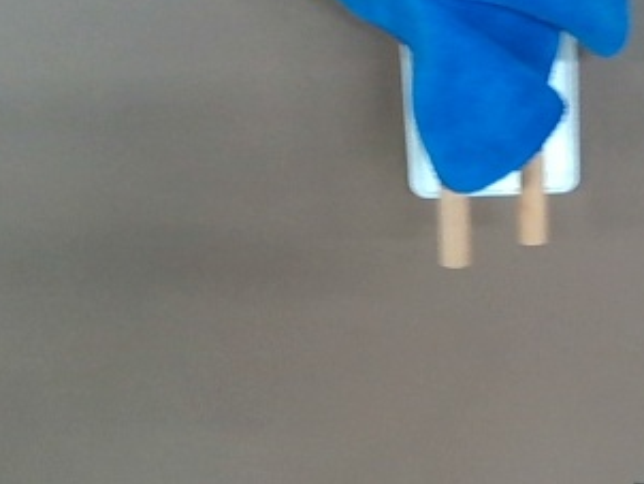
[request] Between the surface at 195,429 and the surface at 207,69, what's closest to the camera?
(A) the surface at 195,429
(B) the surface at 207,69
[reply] (B) the surface at 207,69
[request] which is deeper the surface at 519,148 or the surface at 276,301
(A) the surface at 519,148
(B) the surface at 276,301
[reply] (B) the surface at 276,301
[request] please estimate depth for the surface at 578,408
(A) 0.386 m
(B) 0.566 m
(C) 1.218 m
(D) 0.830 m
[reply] (B) 0.566 m
